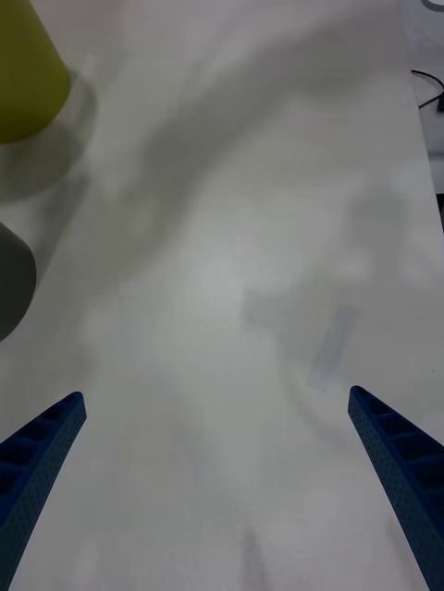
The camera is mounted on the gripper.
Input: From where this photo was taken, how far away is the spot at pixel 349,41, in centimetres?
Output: Roughly 43.2 cm.
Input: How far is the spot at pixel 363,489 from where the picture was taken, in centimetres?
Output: Roughly 28.9 cm.
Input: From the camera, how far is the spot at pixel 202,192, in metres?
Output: Roughly 0.412 m.
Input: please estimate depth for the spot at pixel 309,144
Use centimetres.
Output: Roughly 40.0 cm.
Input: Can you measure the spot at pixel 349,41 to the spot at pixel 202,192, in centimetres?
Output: Roughly 25.8 cm.
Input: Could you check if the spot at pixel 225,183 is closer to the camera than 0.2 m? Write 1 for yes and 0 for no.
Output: 0
